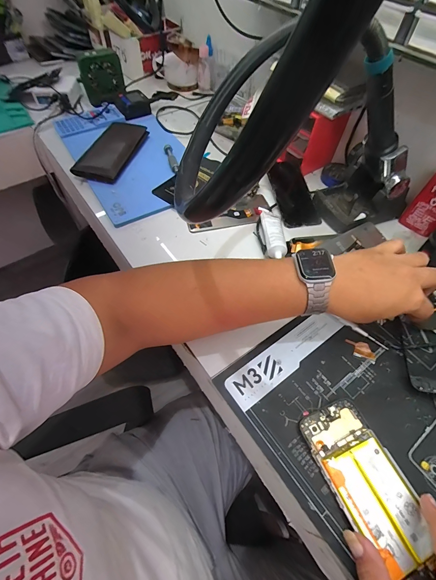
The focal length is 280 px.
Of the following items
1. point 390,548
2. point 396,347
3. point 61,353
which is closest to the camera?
point 61,353

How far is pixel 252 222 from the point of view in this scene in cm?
51.2

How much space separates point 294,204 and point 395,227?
233 mm

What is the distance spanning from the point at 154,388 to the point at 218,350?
2.796 feet

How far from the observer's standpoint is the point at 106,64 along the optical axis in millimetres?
719

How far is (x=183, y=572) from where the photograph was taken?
317 mm

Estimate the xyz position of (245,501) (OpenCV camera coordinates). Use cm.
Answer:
(8.8, 68.4, 91.6)

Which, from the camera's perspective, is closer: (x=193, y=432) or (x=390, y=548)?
(x=390, y=548)

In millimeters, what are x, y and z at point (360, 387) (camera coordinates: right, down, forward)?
(177, 121, 355)

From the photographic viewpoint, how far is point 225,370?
1.181 feet

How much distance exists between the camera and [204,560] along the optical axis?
1.261 feet

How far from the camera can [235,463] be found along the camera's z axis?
539 millimetres

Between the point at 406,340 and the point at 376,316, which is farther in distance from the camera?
the point at 406,340

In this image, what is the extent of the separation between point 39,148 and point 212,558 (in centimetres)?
88.7

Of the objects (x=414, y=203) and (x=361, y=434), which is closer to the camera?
(x=361, y=434)

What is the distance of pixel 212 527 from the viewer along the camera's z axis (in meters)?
0.462

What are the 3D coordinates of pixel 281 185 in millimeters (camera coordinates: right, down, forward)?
(145, -239, 652)

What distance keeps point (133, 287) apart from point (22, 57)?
1.123 m

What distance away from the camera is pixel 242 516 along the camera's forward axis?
0.895 meters

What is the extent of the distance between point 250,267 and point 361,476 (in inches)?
9.71

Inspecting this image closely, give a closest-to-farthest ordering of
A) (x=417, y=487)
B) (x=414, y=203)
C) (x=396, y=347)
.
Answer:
1. (x=417, y=487)
2. (x=396, y=347)
3. (x=414, y=203)

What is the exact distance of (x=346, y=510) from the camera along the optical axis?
11.07 inches

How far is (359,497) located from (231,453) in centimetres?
30.1
